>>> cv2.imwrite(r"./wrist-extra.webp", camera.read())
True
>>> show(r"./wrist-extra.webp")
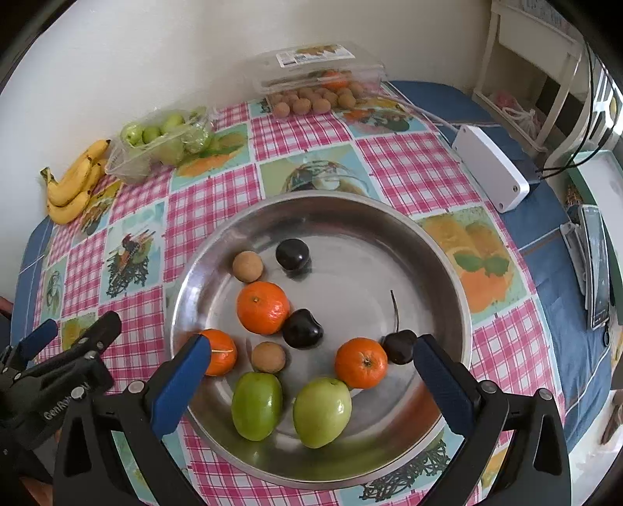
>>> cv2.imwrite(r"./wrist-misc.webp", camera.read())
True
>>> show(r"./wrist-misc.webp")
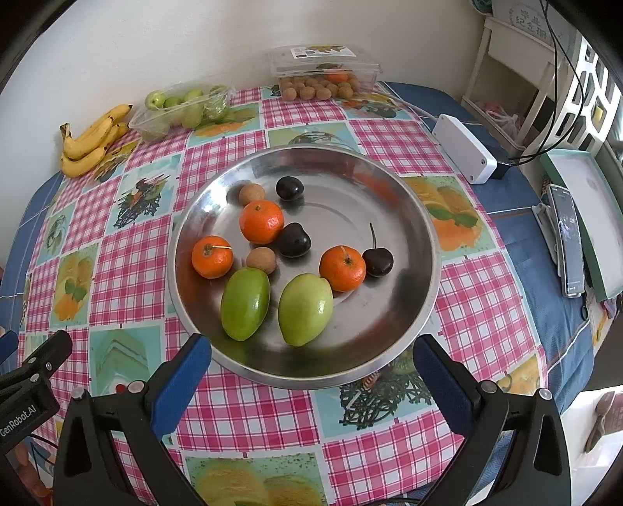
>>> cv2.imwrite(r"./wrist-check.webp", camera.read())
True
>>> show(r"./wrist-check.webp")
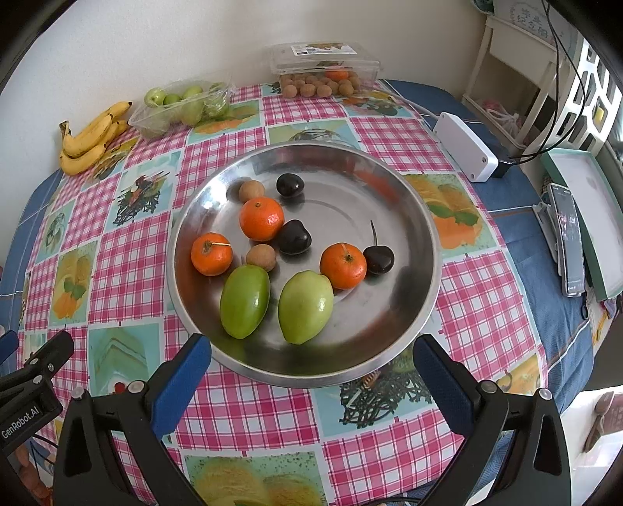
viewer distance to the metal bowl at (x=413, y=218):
0.21 m
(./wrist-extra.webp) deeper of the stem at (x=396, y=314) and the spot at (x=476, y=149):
the spot at (x=476, y=149)
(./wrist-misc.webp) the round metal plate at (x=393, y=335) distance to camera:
0.16 m
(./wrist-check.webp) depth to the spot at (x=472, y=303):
0.19 m
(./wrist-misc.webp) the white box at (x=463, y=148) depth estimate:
0.25 m
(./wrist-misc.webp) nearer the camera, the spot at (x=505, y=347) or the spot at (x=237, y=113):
the spot at (x=505, y=347)
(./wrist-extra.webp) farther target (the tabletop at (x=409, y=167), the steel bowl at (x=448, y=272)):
the tabletop
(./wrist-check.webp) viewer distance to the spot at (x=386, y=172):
0.22 m
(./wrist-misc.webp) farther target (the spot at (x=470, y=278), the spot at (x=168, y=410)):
the spot at (x=470, y=278)
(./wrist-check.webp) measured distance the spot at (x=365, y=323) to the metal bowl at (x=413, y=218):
0.11 m
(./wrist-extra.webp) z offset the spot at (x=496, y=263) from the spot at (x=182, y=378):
0.12 m
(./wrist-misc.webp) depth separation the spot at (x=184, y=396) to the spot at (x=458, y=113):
0.29 m
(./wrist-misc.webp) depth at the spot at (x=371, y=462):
0.14 m
